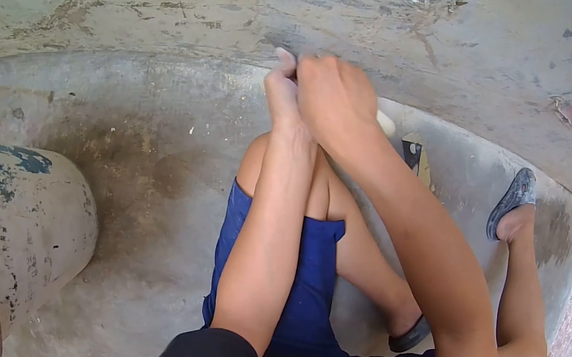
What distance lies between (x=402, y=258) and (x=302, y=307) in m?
0.184

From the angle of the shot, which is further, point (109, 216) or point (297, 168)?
point (109, 216)

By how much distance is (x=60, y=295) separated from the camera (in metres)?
0.407

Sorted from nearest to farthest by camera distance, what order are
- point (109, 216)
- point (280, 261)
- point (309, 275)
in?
point (280, 261) → point (309, 275) → point (109, 216)

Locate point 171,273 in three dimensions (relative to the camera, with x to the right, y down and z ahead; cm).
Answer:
(-20.7, 17.4, 45.9)

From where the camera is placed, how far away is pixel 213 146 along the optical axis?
46.5cm

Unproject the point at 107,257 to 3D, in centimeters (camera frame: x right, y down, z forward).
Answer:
(-33.3, 14.7, 43.2)

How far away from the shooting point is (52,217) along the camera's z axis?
265 millimetres

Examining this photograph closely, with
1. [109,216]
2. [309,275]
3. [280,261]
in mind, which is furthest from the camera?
[109,216]

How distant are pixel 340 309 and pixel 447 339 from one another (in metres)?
0.329

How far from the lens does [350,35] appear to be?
0.306 metres

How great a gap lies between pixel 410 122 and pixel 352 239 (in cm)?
28.5

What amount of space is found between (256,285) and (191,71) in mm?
374

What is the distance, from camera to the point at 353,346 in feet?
1.758

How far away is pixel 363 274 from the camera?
0.458m

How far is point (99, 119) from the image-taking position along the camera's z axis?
425 millimetres

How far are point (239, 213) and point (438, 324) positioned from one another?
0.287 metres

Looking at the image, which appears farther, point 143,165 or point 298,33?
point 143,165

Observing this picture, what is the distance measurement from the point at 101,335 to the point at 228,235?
0.404 m

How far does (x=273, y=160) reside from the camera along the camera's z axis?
328mm

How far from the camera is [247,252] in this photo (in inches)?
12.70

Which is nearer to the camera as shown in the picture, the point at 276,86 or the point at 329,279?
the point at 276,86

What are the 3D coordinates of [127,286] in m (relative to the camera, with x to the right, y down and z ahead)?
(-0.300, 0.206, 0.443)
